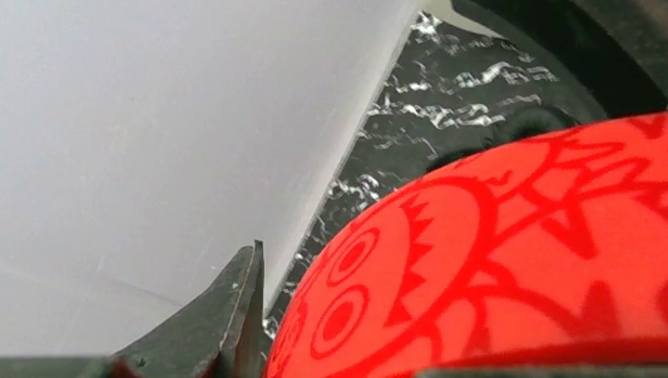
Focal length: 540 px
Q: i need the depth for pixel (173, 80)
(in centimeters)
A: Roughly 65 centimeters
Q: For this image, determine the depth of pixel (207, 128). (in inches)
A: Roughly 27 inches
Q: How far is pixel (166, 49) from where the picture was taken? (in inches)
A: Roughly 25 inches
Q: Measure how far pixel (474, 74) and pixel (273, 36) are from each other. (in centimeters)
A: Roughly 26 centimeters
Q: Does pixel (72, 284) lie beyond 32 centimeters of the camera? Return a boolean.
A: True
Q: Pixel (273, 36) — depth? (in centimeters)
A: Roughly 71 centimeters
